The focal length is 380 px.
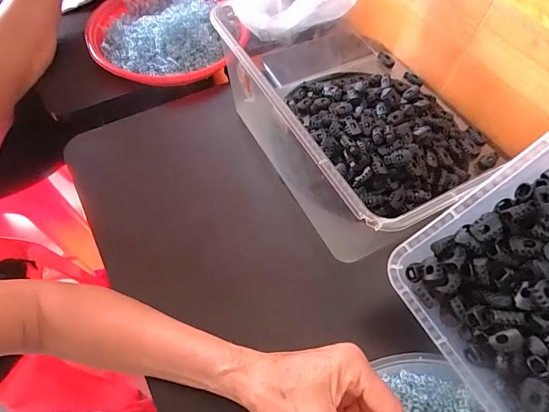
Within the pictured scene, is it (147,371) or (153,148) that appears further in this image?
(153,148)

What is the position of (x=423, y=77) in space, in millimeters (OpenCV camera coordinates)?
(213, -186, 554)

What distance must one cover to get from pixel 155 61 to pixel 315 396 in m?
0.467

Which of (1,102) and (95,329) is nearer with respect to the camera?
(95,329)

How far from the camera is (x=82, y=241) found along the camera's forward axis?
96.1 cm

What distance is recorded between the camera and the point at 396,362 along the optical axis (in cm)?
33.3

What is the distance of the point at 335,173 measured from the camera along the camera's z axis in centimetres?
29.0

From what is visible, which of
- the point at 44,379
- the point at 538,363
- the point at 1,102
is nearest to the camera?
the point at 538,363

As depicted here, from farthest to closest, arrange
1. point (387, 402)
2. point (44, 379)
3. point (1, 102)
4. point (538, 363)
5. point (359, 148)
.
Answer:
point (44, 379)
point (1, 102)
point (359, 148)
point (538, 363)
point (387, 402)

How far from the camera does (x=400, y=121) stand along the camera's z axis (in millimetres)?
471

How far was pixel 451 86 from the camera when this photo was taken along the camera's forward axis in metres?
0.544

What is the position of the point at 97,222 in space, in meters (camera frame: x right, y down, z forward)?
(-0.226, 0.020, 0.465)

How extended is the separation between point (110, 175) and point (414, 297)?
0.388m

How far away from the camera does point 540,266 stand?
0.977ft

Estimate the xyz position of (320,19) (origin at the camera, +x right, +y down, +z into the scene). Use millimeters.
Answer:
(65, -268, 538)

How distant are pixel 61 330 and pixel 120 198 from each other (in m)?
0.214

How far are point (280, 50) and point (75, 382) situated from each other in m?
0.707

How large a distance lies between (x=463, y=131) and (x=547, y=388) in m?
0.314

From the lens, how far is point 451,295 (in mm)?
315

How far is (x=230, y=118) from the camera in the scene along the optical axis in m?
0.512

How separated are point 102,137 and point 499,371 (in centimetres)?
49.2

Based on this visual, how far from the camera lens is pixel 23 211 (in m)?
0.822
